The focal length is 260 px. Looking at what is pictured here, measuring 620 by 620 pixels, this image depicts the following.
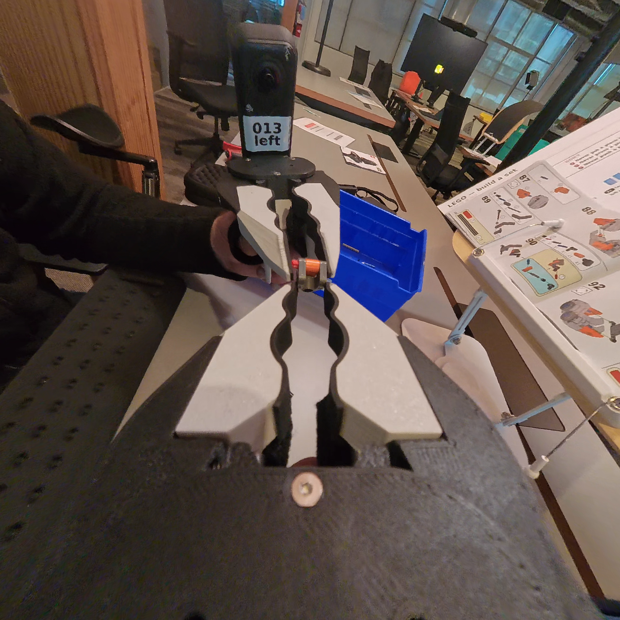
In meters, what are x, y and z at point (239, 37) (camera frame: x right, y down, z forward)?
(-0.046, -0.176, 0.168)

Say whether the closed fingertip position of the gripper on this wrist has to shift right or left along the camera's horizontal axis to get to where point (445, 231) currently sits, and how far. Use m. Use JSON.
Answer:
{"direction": "right", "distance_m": 0.432}

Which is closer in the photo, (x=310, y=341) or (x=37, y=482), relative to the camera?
(x=37, y=482)

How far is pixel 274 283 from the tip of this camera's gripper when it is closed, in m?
0.121

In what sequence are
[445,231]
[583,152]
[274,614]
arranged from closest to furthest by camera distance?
[274,614] → [583,152] → [445,231]

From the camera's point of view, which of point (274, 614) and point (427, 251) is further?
point (427, 251)

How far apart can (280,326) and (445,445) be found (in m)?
0.063

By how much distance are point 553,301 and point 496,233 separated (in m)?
0.118

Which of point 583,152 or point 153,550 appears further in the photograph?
point 583,152

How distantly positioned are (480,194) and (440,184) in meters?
2.457

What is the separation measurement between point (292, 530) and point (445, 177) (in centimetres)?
293.1

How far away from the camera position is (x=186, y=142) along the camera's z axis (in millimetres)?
2210

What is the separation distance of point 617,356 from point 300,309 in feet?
1.142

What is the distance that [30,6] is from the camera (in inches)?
14.93

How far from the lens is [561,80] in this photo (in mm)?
4989

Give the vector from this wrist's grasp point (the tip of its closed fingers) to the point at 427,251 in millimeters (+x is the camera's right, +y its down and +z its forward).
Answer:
(311, -139, 536)

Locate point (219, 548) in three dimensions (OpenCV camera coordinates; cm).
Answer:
(-1.5, 3.9, 4.2)

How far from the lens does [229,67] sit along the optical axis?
6.786 feet

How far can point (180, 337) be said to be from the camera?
0.333m

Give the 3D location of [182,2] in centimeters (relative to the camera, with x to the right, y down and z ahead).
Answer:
(-82.8, -199.5, 168.6)

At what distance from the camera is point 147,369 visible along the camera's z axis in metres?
0.297

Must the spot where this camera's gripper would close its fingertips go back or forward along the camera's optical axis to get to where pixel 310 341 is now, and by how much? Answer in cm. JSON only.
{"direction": "forward", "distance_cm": 23.5}

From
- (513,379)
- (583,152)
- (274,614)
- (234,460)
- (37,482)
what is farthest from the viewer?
(513,379)

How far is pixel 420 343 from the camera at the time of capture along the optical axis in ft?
1.454

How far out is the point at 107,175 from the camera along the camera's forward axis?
0.541 metres

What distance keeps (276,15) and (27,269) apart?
19.598 feet

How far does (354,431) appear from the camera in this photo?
0.070 m
